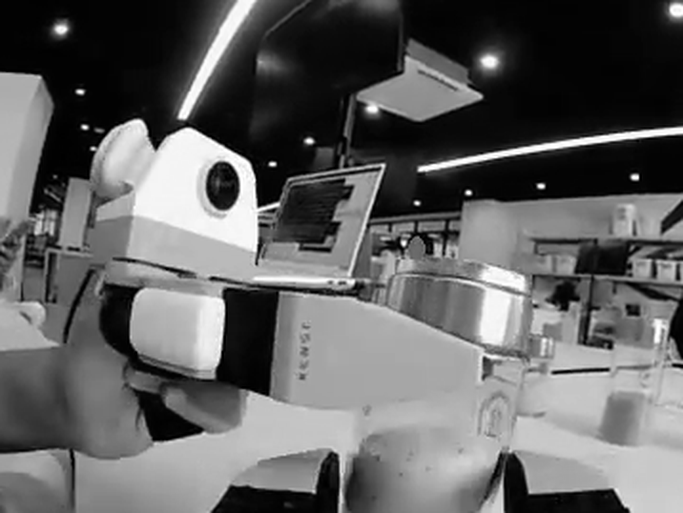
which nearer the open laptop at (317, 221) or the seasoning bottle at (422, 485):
The seasoning bottle.
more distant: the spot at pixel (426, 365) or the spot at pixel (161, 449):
The spot at pixel (161, 449).
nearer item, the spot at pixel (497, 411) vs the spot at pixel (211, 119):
The spot at pixel (497, 411).
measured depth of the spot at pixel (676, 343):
86.3 cm.
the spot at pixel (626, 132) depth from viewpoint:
303.2 cm.
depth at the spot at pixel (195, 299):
10.0 cm.
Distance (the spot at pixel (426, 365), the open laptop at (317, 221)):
79.9 cm.
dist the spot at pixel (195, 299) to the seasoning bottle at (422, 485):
7.5 cm.
